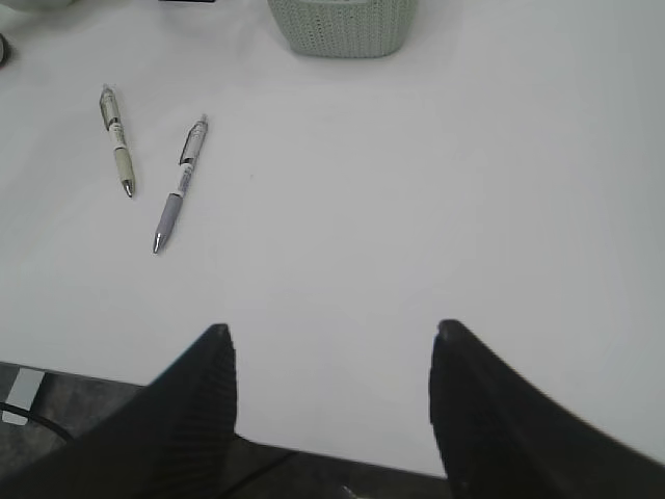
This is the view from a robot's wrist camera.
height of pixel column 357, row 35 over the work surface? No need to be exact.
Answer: 4 cm
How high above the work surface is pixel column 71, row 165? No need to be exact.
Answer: 0 cm
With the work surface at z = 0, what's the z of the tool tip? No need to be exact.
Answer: 26 cm
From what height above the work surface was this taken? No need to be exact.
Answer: 37 cm
